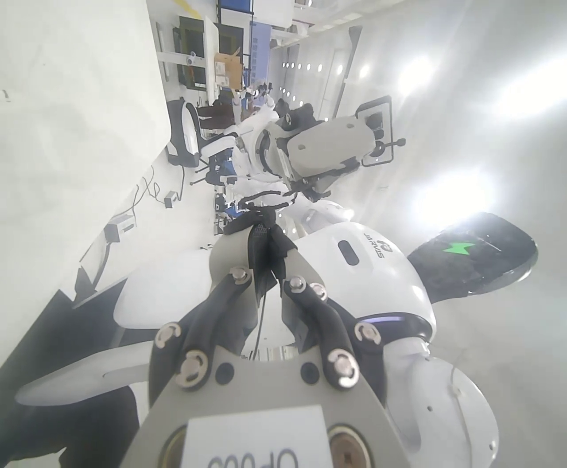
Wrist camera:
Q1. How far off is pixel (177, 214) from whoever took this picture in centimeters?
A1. 271 cm

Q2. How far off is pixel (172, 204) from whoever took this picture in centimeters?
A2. 240 cm

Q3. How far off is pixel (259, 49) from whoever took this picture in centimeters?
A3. 513 cm

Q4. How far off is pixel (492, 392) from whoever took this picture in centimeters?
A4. 279 cm

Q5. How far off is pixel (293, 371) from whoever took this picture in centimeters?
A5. 6 cm

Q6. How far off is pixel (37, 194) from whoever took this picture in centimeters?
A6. 25 cm

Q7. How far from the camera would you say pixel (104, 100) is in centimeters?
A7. 36 cm

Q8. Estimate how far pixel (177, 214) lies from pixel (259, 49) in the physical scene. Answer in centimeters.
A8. 520 cm

